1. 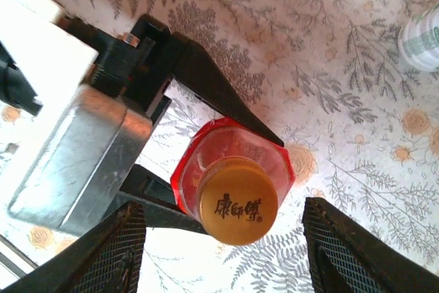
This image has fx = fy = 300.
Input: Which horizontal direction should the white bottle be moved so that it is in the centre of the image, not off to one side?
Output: Left.
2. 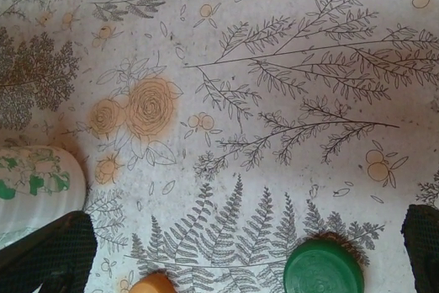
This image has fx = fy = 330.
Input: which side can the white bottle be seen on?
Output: Left.
